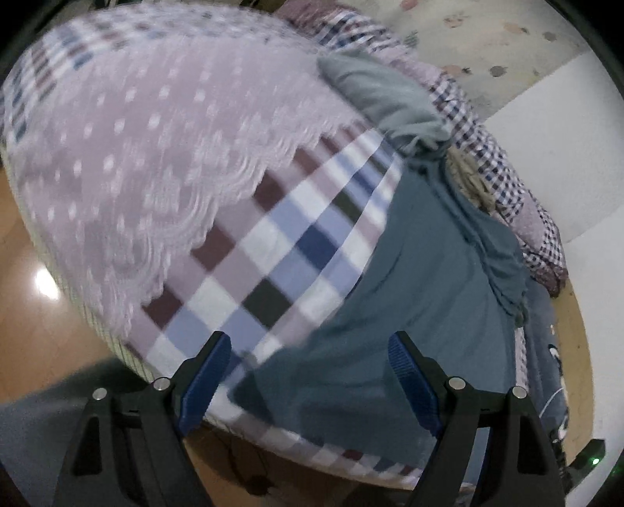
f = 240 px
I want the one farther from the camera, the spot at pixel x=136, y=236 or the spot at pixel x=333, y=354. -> The spot at pixel x=333, y=354
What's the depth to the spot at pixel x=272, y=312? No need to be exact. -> Approximately 147 mm
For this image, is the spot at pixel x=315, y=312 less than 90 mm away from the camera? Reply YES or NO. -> NO
